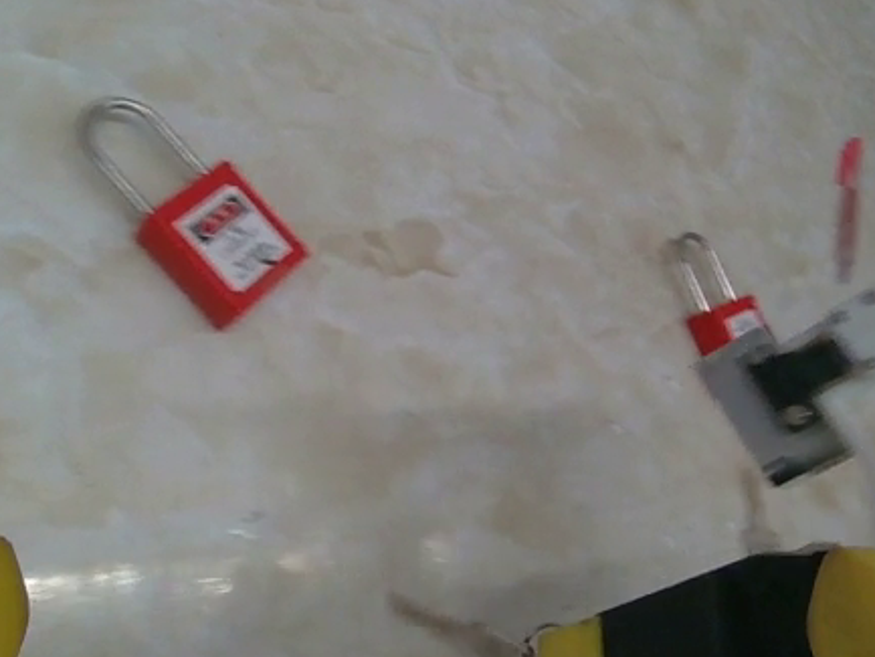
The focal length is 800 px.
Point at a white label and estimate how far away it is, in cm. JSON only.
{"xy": [225, 227], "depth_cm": 26.8}
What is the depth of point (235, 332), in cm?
27.9
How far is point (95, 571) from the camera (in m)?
0.230
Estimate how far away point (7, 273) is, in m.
0.245
